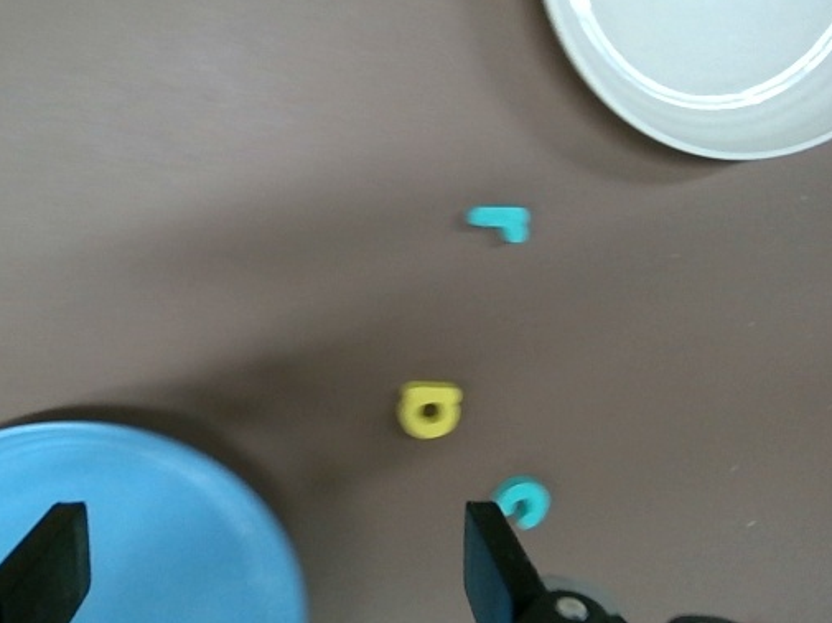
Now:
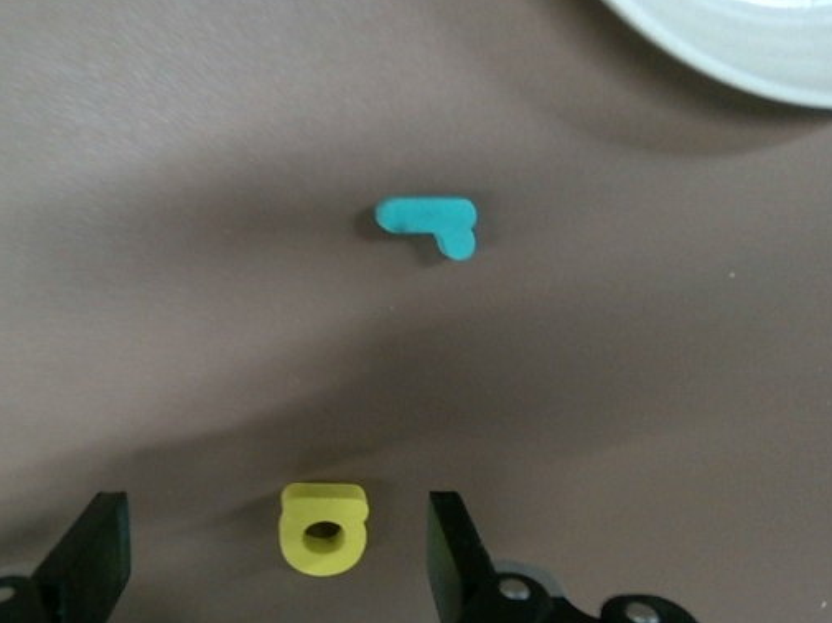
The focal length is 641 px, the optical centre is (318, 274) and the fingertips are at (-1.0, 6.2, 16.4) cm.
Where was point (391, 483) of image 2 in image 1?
[473, 383]
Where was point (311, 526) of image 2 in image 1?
[421, 406]
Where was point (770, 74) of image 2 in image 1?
[692, 139]
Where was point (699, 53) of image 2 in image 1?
[652, 126]
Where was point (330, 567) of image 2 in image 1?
[434, 432]
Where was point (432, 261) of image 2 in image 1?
[500, 243]
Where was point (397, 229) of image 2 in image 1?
[478, 225]
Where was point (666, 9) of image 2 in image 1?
[633, 99]
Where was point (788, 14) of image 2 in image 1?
[702, 103]
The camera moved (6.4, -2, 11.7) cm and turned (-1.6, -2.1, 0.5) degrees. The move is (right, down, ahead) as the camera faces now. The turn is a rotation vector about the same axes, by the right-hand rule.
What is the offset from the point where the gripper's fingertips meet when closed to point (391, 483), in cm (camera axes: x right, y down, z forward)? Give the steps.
Same point in image 1: (473, 383)
Lens distortion: small
With the camera's turn undone = (473, 383) rotated by (1.6, 2.1, -0.5) degrees = (498, 364)
Shift in y = 364 − 483 = -119 px
Pixels from centre = 364 − 274 = 90 px
Depth = (focal length × move down − pixels from centre × move ahead) / shift = (641 × (-2) − 90 × 11.7) / (-119) = (-1282 − 1053) / (-119) = -2335 / (-119) = 19.6 cm
Right of the camera = (x − centre x) × depth / focal length = (391 − 318) × 19.6 / 641 = 2.2 cm
Down from the camera = (y − centre y) × depth / focal length = (483 − 274) × 19.6 / 641 = 6.4 cm
Offset = (right, down, depth) − fingertips = (2.2, 6.4, 19.6) − (-1.0, 6.2, 16.4) = (3.2, 0.2, 3.2) cm
Would closing now pinch that exact spot? no
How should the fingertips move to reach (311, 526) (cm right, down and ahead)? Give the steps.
Same point in image 1: (421, 406)
Lens distortion: small
With the camera's turn undone = (421, 406) rotated by (1.6, 2.1, -0.5) degrees = (446, 387)
Shift in y = 387 − 526 = -139 px
Pixels from centre = 387 − 274 = 113 px
Depth = (focal length × move down − pixels from centre × move ahead) / shift = (641 × (-2) − 113 × 11.7) / (-139) = (-1282 − 1322.1) / (-139) = -2604.1 / (-139) = 18.7 cm
Right of the camera = (x − centre x) × depth / focal length = (311 − 318) × 18.7 / 641 = -0.2 cm
Down from the camera = (y − centre y) × depth / focal length = (526 − 274) × 18.7 / 641 = 7.4 cm
Offset = (right, down, depth) − fingertips = (-0.2, 7.4, 18.7) − (-1.0, 6.2, 16.4) = (0.8, 1.2, 2.3) cm
Would closing now pinch that exact spot? no
